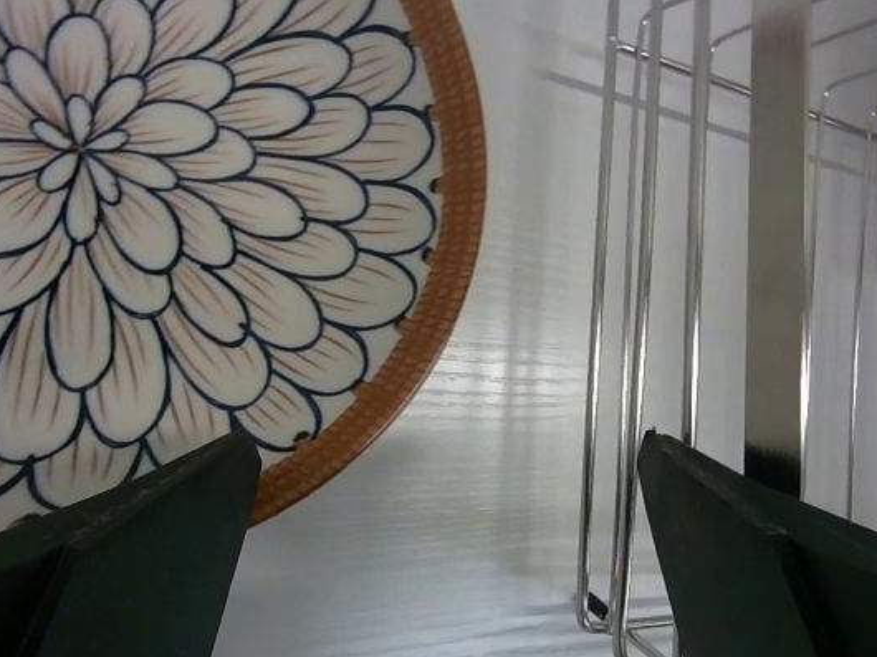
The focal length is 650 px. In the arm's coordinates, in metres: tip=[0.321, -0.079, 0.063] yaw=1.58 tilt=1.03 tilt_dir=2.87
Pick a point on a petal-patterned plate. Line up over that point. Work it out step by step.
Petal-patterned plate: at (210, 179)
Where the gripper would land: (368, 446)
Offset right in the image: about -0.049 m
Offset up in the image: about 0.073 m
Image right, in the arm's axes = (cos(yaw), sin(yaw)) = (cos(1.58), sin(1.58)) = (-0.009, 1.000)
Image up, in the arm's axes = (-sin(yaw), cos(yaw)) = (-1.000, -0.009)
Move = offset right * image right + offset up * image up = -0.049 * (-0.009, 1.000) + 0.073 * (-1.000, -0.009) = (-0.073, -0.050) m
New position = tip + move = (0.321, -0.079) + (-0.073, -0.050) = (0.248, -0.129) m
Distance to move = sqrt((-0.073)^2 + (-0.050)^2) = 0.088 m
Lined up before moving (within 0.02 m)? 0.088 >= 0.02, so no
